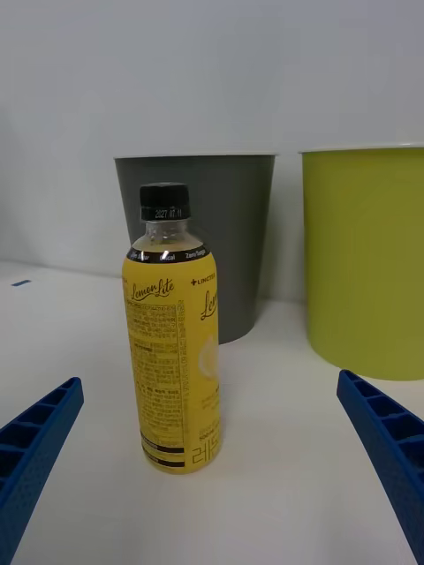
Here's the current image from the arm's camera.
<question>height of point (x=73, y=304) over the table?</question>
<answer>0.0 centimetres.</answer>
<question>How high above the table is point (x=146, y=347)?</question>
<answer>10.9 centimetres.</answer>
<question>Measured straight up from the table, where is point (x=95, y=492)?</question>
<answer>0.0 centimetres.</answer>
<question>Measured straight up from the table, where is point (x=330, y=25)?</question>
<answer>37.6 centimetres.</answer>
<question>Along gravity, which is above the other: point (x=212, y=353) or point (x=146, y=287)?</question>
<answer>Point (x=146, y=287).</answer>
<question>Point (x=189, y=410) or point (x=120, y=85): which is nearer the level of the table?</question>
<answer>Point (x=189, y=410).</answer>
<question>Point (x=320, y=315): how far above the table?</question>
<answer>5.2 centimetres.</answer>
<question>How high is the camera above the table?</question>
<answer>21.9 centimetres.</answer>
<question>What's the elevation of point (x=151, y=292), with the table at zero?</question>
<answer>14.7 centimetres.</answer>
